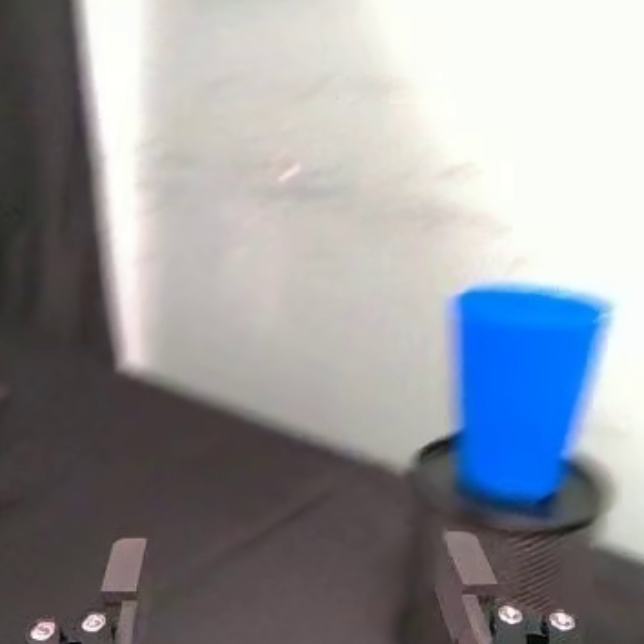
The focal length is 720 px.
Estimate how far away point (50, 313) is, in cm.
107.0
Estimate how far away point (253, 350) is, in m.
1.014
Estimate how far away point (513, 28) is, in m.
0.690
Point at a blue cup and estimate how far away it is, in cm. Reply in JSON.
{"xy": [528, 341], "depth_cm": 27.6}
